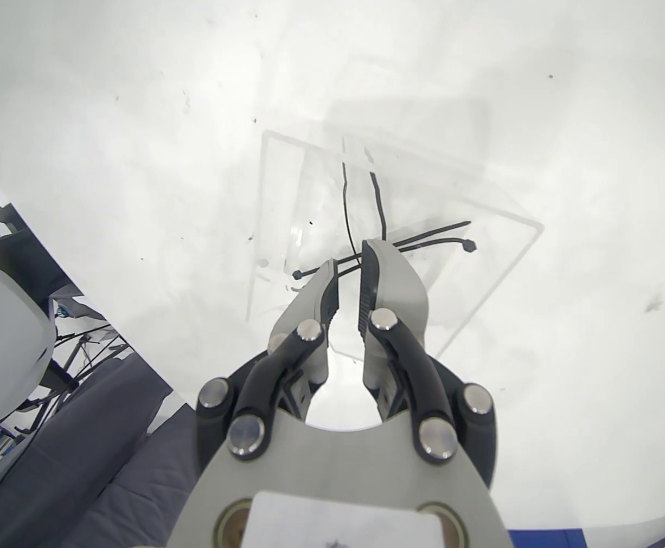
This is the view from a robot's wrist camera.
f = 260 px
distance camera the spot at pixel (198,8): 9.2 centimetres
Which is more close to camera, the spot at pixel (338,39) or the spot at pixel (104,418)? The spot at pixel (338,39)
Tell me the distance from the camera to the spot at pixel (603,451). 20.6 centimetres
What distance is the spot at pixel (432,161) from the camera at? 10.8 centimetres
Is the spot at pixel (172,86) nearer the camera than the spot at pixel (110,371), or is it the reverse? The spot at pixel (172,86)
